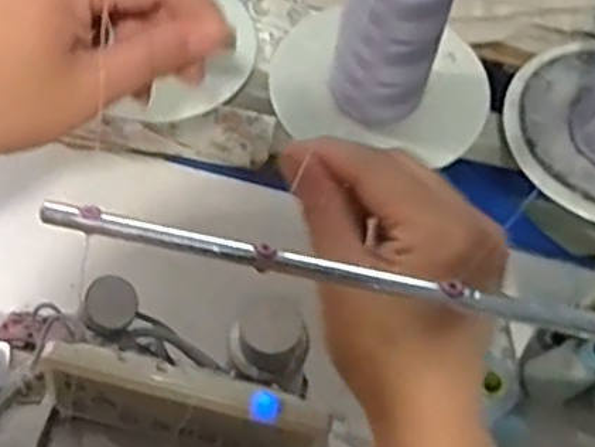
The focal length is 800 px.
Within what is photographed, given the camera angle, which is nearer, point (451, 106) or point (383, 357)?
point (383, 357)

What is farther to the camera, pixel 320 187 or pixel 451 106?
pixel 451 106

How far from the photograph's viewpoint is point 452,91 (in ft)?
1.585

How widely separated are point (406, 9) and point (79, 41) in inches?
7.27

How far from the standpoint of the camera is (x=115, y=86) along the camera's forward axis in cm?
28.2

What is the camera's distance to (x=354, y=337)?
312 mm

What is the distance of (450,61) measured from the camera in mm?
491

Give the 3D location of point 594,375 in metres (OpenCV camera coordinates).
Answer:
(0.222, 0.116, 0.655)

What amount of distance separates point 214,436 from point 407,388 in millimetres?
171

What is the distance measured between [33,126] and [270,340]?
0.870ft

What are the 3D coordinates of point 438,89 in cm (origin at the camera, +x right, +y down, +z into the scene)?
(8.1, -7.9, 48.7)

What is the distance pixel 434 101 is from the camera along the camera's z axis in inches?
19.02

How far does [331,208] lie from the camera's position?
32.6 cm

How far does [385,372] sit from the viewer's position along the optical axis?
0.309 meters

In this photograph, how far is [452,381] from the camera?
12.28 inches

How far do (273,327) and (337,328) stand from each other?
0.630 ft

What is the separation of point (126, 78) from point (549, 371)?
0.516 metres

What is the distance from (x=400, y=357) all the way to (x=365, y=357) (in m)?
0.014

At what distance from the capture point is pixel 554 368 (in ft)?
2.247

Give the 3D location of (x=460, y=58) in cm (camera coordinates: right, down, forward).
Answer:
(9.3, -9.8, 49.1)
